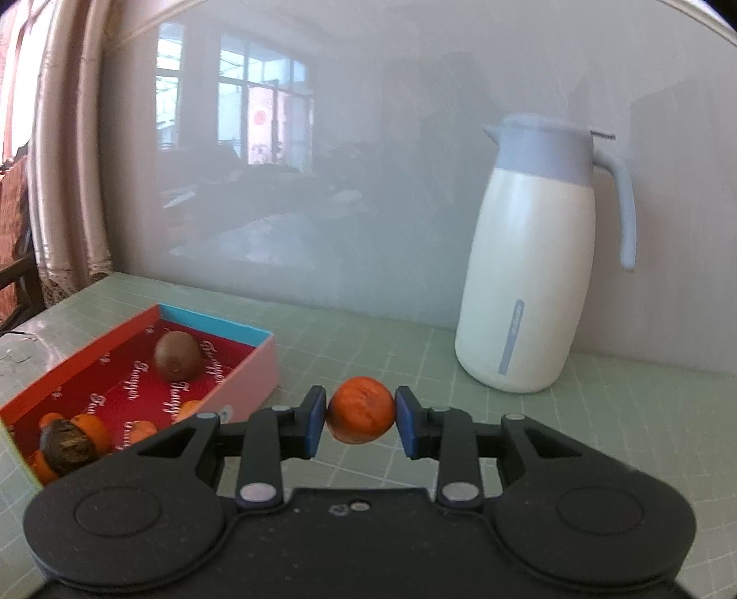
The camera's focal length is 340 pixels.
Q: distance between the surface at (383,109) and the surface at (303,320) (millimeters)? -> It's about 285 mm.
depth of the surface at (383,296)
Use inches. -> The surface at (383,296) sits about 18.2 in away.
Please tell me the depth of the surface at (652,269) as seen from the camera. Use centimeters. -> Estimated at 31.8 cm.
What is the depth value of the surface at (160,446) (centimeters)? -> Roughly 7.0 cm from the viewpoint.
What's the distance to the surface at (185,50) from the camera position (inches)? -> Estimated at 15.6 in.
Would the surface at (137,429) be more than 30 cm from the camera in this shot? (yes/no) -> No
